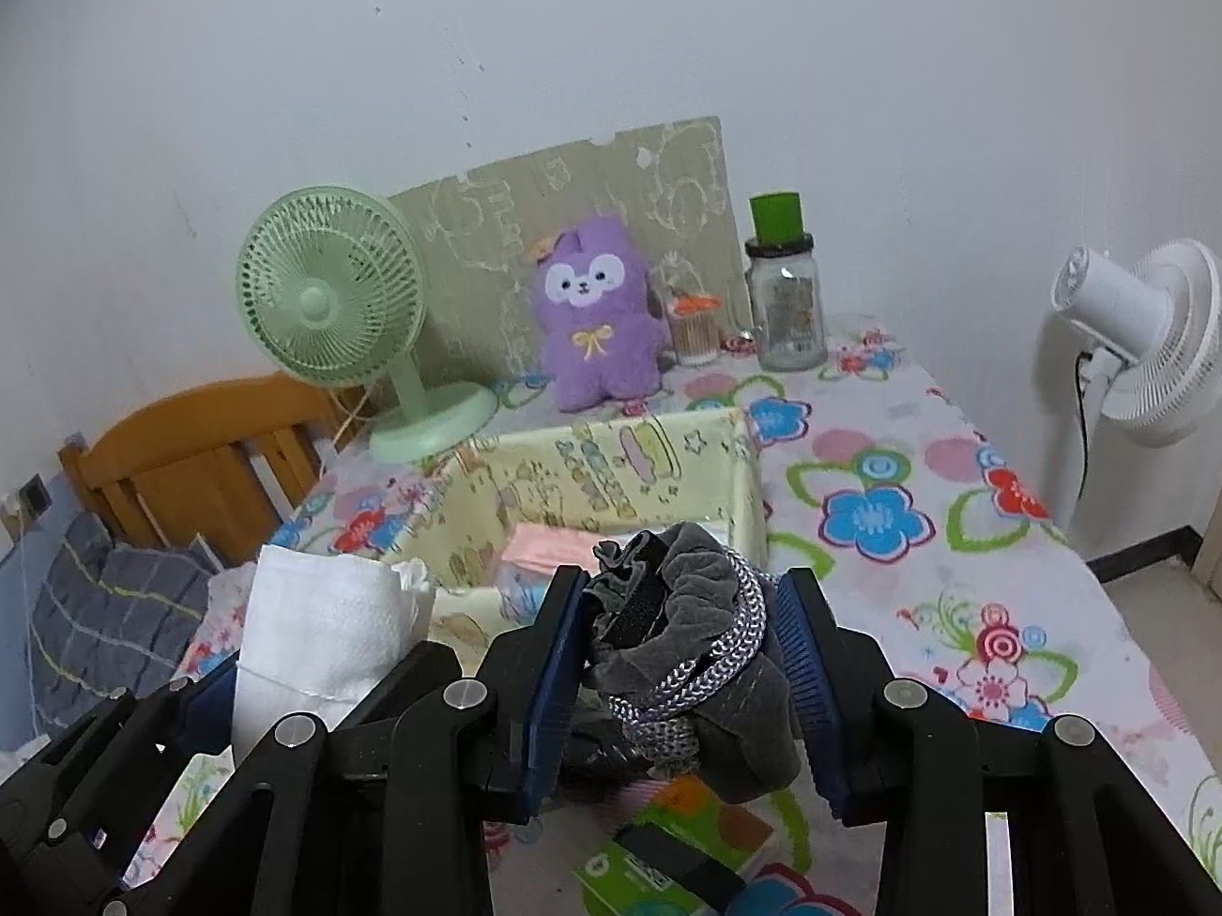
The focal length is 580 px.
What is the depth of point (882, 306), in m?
0.71
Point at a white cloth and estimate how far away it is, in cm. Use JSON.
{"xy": [325, 622], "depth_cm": 10.8}
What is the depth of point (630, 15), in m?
0.53
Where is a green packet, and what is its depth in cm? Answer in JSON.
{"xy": [737, 838], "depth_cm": 19.2}
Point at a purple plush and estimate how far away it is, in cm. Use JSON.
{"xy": [602, 339], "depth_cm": 58.9}
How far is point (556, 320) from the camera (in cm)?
60.3
